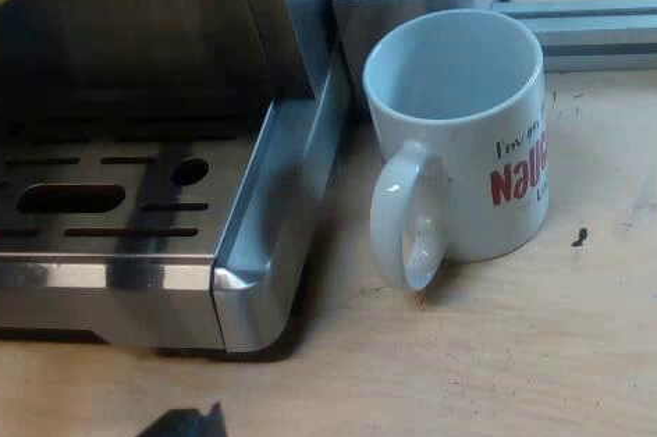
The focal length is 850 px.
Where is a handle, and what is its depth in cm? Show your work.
Location: (412, 180)
Edges: (408, 141), (408, 288)
Size in pixels = 288 - 141 = 147 px
True size ≈ 6.7 cm
Distance = focal length * true size / size in pixels = 850 * 6.7 / 147 = 38.7 cm
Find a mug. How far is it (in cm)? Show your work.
Location: (455, 78)
Edges: (450, 11), (461, 260)
Size in pixels = sqrt((461 - 450)^2 + (260 - 11)^2) = 249 px
True size ≈ 12.0 cm
Distance = focal length * true size / size in pixels = 850 * 12.0 / 249 = 41.0 cm
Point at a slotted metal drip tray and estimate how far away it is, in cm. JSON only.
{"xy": [112, 180], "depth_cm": 41.8}
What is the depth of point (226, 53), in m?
0.432
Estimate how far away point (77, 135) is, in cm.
44.4
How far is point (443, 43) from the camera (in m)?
0.413
